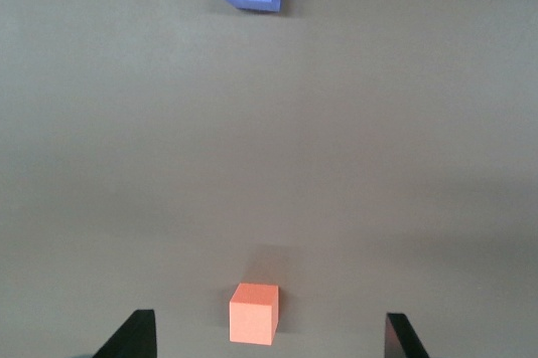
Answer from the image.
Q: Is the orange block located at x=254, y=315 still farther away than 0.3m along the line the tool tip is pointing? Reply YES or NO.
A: YES.
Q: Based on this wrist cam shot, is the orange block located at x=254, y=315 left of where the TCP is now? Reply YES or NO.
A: YES.
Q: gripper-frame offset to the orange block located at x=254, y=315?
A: 0.049m left, then 0.175m down, then 0.363m forward.
